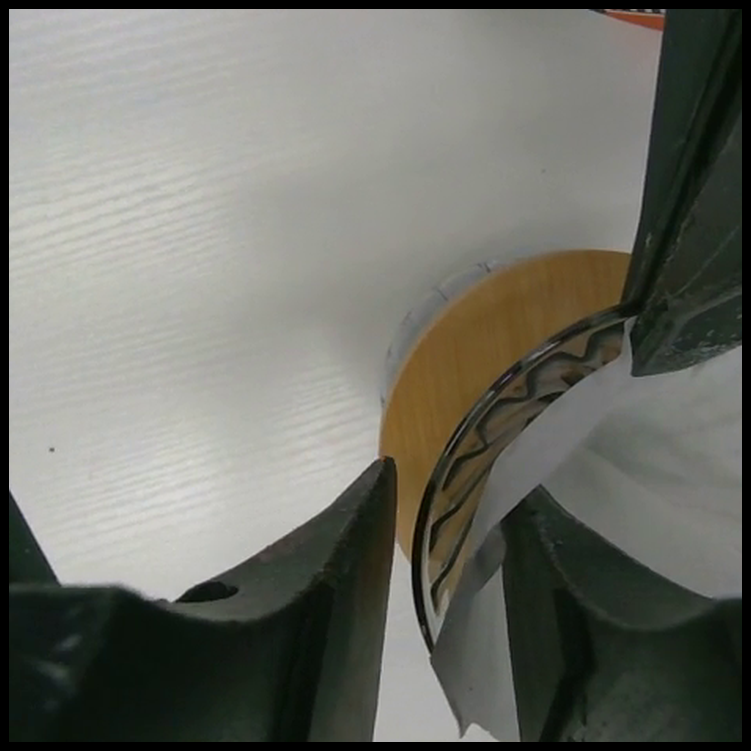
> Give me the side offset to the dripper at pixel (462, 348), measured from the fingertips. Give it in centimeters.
Best guess: 0.4 cm to the right.
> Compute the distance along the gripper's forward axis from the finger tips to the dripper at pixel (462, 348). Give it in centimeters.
3.4 cm in the pointing direction.
